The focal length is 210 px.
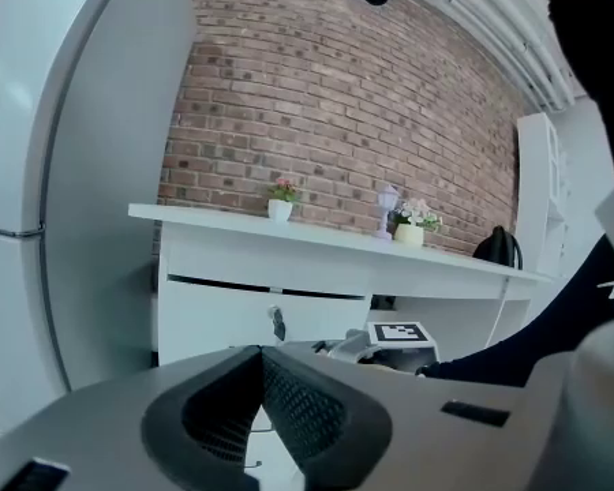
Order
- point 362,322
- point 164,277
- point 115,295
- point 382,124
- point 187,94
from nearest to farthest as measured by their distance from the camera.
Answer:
1. point 164,277
2. point 362,322
3. point 115,295
4. point 187,94
5. point 382,124

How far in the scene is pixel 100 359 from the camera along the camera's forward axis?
0.315 meters

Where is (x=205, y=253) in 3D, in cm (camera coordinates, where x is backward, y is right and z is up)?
(-24.7, -13.1, -1.0)

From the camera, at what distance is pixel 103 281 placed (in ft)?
1.116

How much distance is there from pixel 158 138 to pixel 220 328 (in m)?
0.658

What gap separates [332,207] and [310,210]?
9.9cm

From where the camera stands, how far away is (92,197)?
0.270 meters

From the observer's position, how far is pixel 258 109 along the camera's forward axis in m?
0.732

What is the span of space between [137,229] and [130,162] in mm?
212

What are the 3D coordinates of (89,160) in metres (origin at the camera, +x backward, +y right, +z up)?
(-0.238, -0.396, 0.165)

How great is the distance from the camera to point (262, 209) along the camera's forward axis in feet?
2.629

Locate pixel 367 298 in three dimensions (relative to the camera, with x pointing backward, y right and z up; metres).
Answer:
(-0.340, 0.101, -0.086)

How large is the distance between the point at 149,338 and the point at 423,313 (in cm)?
115.9

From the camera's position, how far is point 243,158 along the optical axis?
0.747m

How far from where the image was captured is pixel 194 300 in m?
0.252

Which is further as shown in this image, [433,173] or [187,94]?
[433,173]

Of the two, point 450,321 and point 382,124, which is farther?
point 382,124

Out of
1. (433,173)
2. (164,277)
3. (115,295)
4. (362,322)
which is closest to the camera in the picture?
(164,277)

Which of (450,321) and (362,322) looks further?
(450,321)

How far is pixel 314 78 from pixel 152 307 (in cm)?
121.3

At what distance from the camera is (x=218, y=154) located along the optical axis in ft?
2.346

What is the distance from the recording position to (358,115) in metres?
0.863

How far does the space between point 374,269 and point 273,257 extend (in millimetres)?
165
